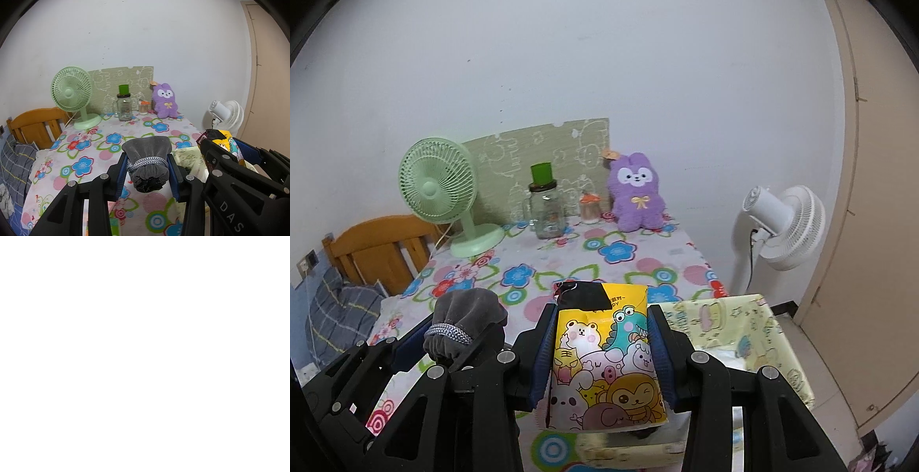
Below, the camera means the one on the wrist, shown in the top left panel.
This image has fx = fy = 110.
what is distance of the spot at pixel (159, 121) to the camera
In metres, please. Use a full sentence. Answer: The spot at pixel (159, 121) appears at a camera distance of 0.593 metres.
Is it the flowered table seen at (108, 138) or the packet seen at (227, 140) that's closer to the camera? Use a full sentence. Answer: Of the flowered table seen at (108, 138) and the packet seen at (227, 140), the lower depth value goes to the packet.
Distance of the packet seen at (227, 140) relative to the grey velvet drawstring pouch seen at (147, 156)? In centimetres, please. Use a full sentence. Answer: Measured in 3D, the distance from the grey velvet drawstring pouch seen at (147, 156) to the packet seen at (227, 140) is 9.5 centimetres.
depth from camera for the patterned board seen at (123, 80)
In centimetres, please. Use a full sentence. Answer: The z-distance from the camera to the patterned board seen at (123, 80) is 62.5 centimetres.
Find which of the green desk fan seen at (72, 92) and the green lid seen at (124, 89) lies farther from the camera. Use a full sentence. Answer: Comparing how far the green desk fan seen at (72, 92) and the green lid seen at (124, 89) are from the camera, the farther is the green lid.
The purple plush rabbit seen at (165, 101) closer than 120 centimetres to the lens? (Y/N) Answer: Y
